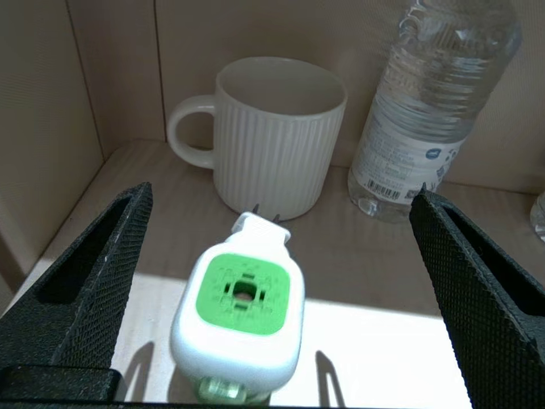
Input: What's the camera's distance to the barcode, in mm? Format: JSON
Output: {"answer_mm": 295}
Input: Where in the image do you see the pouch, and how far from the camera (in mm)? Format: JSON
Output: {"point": null, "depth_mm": null}
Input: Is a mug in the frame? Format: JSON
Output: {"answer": true}
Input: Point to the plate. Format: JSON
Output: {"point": null}
